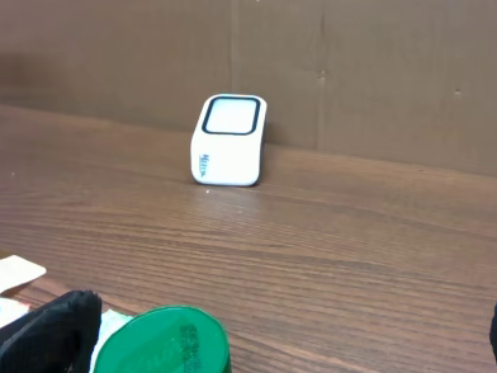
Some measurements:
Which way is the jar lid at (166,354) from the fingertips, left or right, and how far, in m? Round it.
Left 0.07 metres
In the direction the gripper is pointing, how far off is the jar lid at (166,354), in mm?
76 millimetres
